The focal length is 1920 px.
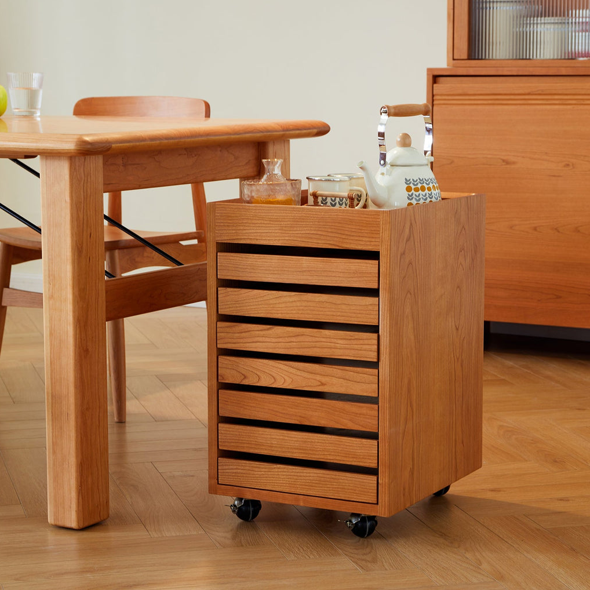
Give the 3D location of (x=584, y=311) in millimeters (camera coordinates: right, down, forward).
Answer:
(898, 51, 5946)

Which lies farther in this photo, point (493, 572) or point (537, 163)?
point (537, 163)

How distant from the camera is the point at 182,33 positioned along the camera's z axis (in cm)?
761

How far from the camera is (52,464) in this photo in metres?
3.57

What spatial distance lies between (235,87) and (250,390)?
408cm

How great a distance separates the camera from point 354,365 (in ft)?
10.9

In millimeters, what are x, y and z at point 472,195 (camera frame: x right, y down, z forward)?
(337, -190, 3651)

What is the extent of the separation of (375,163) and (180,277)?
303 cm

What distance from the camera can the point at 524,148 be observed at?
5.95 metres

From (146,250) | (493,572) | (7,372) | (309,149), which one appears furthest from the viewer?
(309,149)

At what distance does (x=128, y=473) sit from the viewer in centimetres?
420

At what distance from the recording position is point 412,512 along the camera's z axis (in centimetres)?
373

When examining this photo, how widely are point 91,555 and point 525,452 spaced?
141cm

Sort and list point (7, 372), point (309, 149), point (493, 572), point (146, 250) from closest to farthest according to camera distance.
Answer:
1. point (493, 572)
2. point (146, 250)
3. point (7, 372)
4. point (309, 149)

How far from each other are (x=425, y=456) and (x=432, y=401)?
103 mm

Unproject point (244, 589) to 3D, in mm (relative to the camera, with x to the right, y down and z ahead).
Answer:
(-81, 477, 3102)

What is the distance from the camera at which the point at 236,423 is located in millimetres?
3540

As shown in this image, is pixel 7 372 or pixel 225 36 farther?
pixel 225 36

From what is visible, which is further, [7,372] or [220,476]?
[7,372]

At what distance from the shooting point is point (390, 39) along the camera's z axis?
6.96 meters

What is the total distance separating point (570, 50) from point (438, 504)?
2531 mm

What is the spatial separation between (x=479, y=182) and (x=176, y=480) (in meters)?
2.29

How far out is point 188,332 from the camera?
6.99 metres
